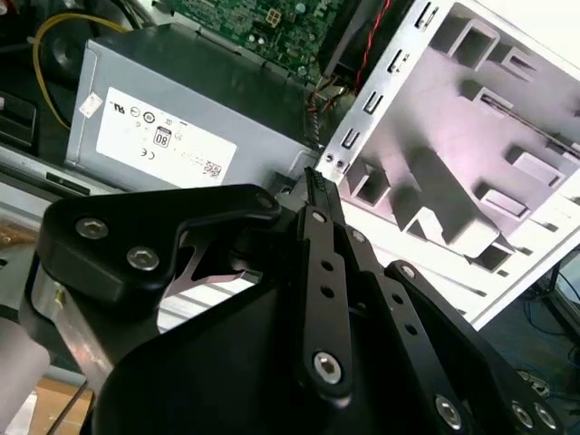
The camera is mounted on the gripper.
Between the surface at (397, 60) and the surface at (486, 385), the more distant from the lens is the surface at (397, 60).
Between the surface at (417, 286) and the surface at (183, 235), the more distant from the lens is the surface at (417, 286).
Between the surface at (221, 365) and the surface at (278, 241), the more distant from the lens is the surface at (278, 241).
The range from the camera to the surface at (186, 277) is 10 cm.
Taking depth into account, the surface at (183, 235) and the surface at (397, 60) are 14 cm apart.
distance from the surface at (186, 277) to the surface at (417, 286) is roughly 7 cm
